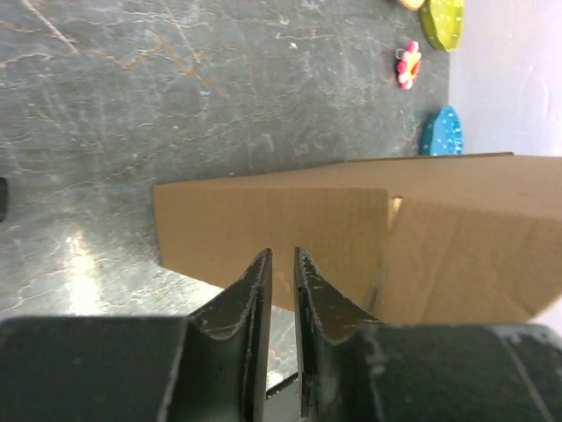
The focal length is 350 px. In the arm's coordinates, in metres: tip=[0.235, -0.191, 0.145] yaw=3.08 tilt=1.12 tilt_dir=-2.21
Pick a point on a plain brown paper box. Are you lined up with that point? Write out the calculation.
Plain brown paper box: pixel (469, 251)
Going straight down, the gripper lands at: (282, 255)
Gap right in the picture ≈ 0.008 m
Gap up in the picture ≈ 0.007 m
Picture right, in the arm's axes = (cos(yaw), sin(yaw)) = (cos(3.08), sin(3.08)) = (-0.998, 0.062)
Picture up, in the arm's axes = (-sin(yaw), cos(yaw)) = (-0.062, -0.998)
Move = gap right × picture right + gap up × picture up = 0.008 × (-0.998, 0.062) + 0.007 × (-0.062, -0.998) = (-0.008, -0.006) m
Goal = tip + move = (0.235, -0.191) + (-0.008, -0.006) = (0.227, -0.197) m
Length of the move = √((-0.008)² + (-0.006)²) = 0.010 m
Lined up (within 0.02 m)? 0.010 < 0.02, so yes
